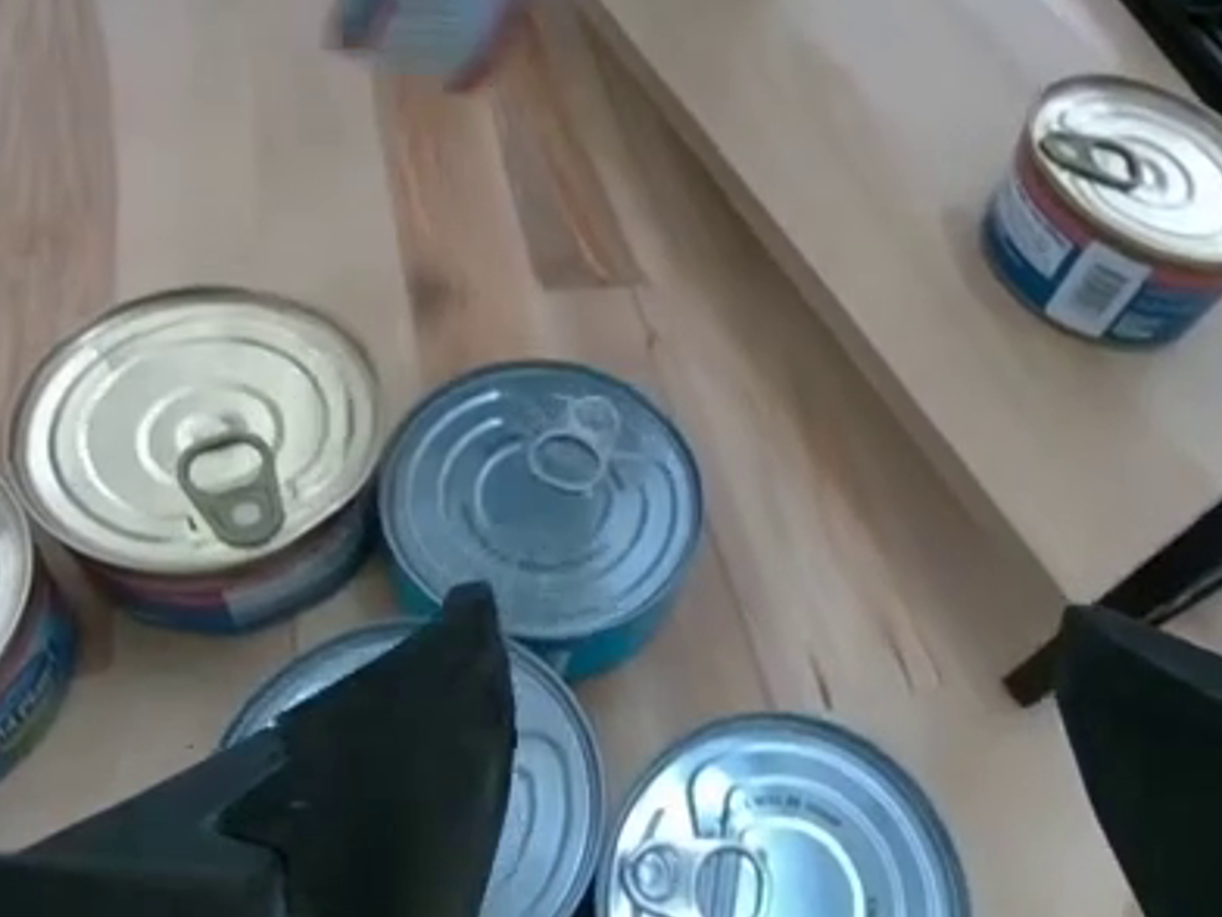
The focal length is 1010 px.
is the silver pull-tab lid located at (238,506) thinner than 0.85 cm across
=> No.
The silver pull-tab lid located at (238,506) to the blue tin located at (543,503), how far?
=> Approx. 7.4 cm.
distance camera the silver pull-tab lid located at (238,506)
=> Approx. 23.8 cm.
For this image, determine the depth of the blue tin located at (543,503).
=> Approx. 26.8 cm.
